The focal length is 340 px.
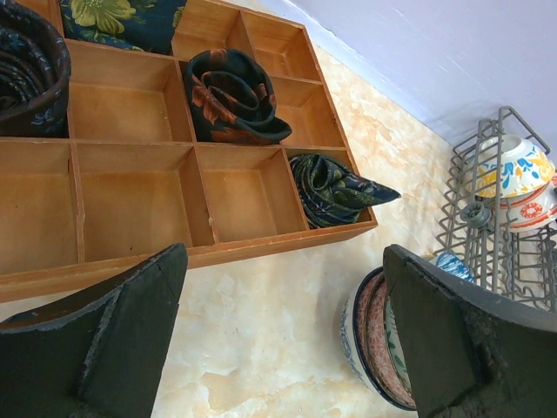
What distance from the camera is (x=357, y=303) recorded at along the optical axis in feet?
0.925

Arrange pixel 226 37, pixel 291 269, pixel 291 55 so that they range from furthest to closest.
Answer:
pixel 291 55 > pixel 226 37 > pixel 291 269

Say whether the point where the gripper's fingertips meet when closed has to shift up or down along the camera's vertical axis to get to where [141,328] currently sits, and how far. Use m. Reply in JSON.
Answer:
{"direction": "down", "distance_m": 0.019}

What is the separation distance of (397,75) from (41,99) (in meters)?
0.514

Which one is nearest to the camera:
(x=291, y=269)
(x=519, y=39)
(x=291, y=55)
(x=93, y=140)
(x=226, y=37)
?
(x=93, y=140)

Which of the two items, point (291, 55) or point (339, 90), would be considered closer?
point (291, 55)

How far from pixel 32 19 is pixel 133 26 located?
0.230 ft

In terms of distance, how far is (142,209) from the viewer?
0.270 meters

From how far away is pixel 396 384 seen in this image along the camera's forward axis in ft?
0.789

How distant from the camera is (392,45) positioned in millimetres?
519

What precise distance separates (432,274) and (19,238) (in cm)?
25.0

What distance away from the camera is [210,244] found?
0.252 metres

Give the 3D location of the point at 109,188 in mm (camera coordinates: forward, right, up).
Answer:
(263, -135, 16)

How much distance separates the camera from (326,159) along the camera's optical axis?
307mm

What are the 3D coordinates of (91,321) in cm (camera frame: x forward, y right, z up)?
(8.2, -4.6, -2.7)

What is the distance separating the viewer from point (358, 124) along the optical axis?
0.474 metres

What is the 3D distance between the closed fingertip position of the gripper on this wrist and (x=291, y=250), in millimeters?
182

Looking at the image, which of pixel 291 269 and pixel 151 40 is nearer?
pixel 151 40

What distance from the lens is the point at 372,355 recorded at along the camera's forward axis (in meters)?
0.257

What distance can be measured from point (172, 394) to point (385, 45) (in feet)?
1.748

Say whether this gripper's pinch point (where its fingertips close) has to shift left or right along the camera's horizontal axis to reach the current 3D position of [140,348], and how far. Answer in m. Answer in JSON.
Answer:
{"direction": "left", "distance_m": 0.046}

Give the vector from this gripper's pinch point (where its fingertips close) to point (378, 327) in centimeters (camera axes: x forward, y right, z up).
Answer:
(10.2, 7.0, -6.8)

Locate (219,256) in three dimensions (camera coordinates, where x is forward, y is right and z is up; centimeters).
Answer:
(25.8, -4.8, -3.5)

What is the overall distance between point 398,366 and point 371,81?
43.9cm

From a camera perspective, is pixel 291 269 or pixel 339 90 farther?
pixel 339 90

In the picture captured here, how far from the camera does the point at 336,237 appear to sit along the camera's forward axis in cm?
32.9

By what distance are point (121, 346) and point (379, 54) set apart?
0.558 metres
